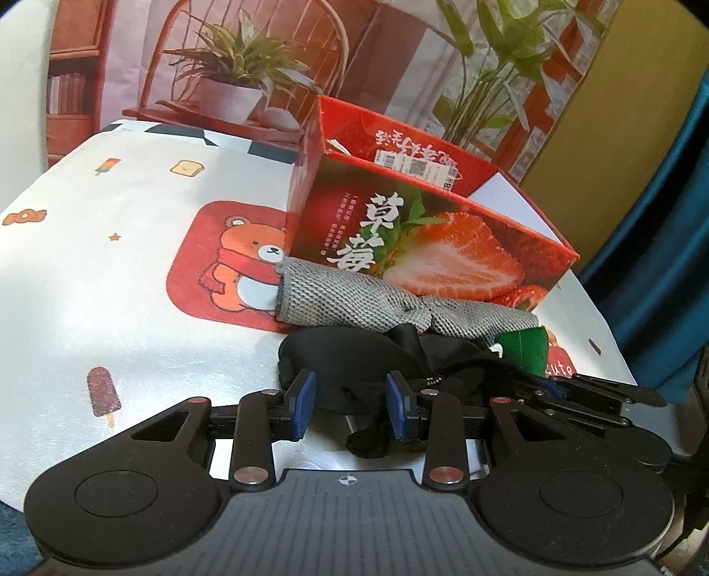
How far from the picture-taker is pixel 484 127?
63.0cm

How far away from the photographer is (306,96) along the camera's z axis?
0.577 meters

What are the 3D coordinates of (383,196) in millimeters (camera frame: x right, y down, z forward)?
(26, -78, 245)

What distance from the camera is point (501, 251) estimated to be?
293 millimetres

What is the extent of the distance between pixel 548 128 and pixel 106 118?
1039 millimetres

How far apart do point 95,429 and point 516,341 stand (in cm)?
34.7

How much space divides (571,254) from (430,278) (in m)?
0.168

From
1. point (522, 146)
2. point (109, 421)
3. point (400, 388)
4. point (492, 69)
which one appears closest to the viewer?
point (400, 388)

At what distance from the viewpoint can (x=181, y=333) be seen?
0.220 m

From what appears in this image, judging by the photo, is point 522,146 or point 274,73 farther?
point 522,146

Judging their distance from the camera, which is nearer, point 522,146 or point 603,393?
point 603,393

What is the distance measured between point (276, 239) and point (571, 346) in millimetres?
436

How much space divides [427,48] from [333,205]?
0.524m

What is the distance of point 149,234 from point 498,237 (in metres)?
0.328

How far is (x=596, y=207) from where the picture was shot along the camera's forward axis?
64.3cm

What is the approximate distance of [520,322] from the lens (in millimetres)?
323

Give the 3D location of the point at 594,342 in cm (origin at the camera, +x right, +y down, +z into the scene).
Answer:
(42.7, 7.6, 46.0)

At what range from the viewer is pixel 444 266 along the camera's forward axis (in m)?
0.302

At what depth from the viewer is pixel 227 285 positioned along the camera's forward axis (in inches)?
10.63

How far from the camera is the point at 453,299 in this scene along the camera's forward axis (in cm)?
32.6

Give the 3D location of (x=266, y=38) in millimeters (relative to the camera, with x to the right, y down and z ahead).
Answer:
(-157, -496, 475)

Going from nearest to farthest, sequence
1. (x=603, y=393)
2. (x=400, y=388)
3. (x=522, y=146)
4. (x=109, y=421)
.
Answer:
1. (x=400, y=388)
2. (x=109, y=421)
3. (x=603, y=393)
4. (x=522, y=146)

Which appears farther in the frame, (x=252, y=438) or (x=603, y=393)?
(x=603, y=393)
